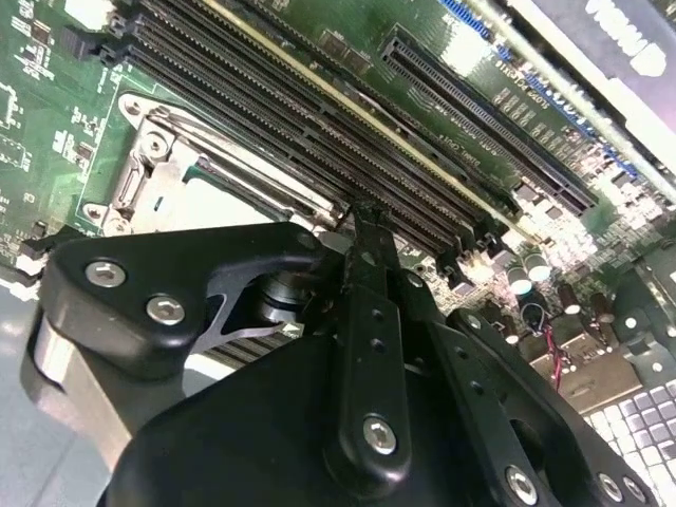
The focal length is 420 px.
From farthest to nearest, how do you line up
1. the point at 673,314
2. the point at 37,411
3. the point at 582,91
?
the point at 37,411 → the point at 673,314 → the point at 582,91

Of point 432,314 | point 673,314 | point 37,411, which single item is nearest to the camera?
point 432,314

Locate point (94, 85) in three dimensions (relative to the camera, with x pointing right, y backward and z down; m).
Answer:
(-0.082, -0.140, -0.056)

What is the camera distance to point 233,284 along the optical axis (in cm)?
9.1

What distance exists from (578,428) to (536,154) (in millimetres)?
82

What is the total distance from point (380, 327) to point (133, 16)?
111mm

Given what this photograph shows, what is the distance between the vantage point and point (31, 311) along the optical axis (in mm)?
198

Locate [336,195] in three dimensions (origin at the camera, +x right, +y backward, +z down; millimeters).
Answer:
(0, -158, -21)

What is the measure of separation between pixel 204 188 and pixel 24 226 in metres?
0.096

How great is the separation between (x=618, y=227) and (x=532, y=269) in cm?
3.5

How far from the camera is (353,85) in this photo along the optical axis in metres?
0.131

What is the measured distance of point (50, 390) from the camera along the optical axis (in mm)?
75

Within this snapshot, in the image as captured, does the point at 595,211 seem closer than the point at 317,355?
No

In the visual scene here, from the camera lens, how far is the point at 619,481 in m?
0.078

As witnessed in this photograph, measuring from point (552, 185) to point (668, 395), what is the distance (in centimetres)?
9.2

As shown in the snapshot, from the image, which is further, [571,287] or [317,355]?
[571,287]

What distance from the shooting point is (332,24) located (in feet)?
0.403

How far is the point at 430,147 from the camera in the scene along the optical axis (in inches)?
5.68

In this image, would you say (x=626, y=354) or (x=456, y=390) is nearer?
(x=456, y=390)

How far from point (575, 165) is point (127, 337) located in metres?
0.146

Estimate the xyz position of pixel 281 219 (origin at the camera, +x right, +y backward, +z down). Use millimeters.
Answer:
(-21, -162, -13)

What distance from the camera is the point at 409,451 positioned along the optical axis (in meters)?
0.063

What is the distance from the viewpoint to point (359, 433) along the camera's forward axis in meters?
0.061
